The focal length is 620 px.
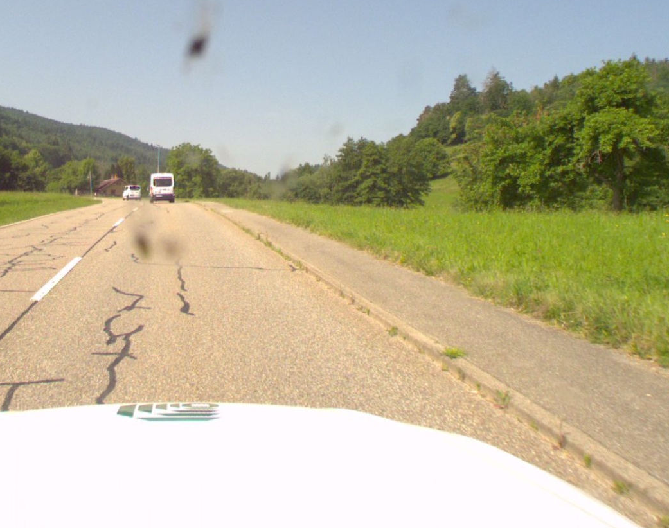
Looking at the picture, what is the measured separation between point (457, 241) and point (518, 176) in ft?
72.2

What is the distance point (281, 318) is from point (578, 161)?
26.4 meters

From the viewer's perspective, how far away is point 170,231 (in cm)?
1645

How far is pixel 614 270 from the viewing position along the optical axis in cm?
768

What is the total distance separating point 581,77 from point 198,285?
26.4 m

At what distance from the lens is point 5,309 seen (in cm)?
635

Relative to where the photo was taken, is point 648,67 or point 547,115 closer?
point 648,67

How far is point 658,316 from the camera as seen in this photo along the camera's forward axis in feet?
19.7

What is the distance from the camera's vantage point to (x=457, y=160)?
3967 cm

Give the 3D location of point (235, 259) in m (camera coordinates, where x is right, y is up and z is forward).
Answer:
(-1.80, 0.07, 11.08)

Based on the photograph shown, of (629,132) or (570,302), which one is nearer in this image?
(570,302)

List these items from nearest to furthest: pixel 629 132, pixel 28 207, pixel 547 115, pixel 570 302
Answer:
pixel 570 302
pixel 629 132
pixel 28 207
pixel 547 115

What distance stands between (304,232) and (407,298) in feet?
26.5

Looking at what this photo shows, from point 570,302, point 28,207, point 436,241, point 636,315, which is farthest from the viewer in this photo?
point 28,207

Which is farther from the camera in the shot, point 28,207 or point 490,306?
point 28,207

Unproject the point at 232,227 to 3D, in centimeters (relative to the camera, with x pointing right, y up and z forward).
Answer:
(-300, 101, 1789)

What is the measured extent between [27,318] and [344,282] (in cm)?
405

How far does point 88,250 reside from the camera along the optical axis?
1186 centimetres

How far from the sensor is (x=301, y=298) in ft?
25.6

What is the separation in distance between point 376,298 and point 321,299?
65cm

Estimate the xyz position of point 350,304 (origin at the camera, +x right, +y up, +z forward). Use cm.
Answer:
(9, -44, 749)

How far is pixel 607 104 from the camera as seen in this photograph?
28610mm

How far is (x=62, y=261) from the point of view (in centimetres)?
1019
